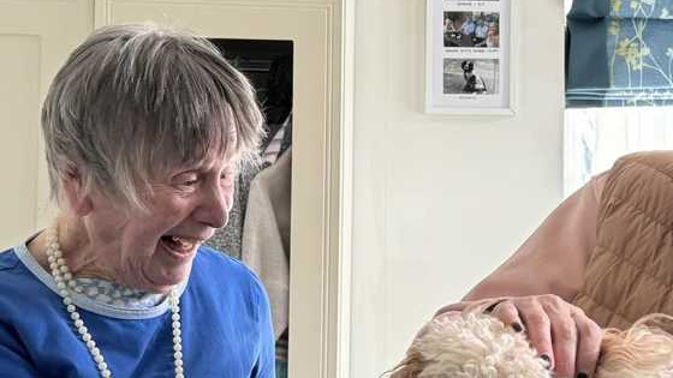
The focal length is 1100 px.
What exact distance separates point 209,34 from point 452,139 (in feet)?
2.78

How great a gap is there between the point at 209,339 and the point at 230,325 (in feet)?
0.17

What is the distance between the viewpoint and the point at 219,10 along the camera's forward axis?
8.76 feet

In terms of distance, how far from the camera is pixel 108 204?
1.29m

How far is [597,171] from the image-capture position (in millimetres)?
3214

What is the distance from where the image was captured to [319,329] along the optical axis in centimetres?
262

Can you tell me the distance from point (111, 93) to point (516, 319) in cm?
51

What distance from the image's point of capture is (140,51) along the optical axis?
1.29 metres

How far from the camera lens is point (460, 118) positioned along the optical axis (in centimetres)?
319

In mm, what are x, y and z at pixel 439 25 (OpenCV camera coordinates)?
(298, -472, 3193)

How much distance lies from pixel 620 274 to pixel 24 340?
0.71 m

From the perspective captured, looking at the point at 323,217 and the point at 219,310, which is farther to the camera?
the point at 323,217

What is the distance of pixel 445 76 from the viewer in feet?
10.5

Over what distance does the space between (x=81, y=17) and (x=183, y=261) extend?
1.49m

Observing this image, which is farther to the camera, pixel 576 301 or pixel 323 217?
pixel 323 217

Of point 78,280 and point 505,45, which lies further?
point 505,45

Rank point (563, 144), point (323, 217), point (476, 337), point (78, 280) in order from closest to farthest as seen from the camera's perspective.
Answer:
point (476, 337), point (78, 280), point (323, 217), point (563, 144)

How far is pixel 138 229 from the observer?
1.29 m

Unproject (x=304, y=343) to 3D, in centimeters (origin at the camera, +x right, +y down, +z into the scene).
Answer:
(-8, 37, 262)

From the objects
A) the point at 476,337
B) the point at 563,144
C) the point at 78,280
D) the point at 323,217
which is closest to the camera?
the point at 476,337

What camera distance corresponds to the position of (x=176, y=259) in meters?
1.33

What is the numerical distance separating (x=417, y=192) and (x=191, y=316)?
182 cm

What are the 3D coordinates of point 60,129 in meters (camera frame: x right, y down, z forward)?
(-0.31, -0.07, 1.29)
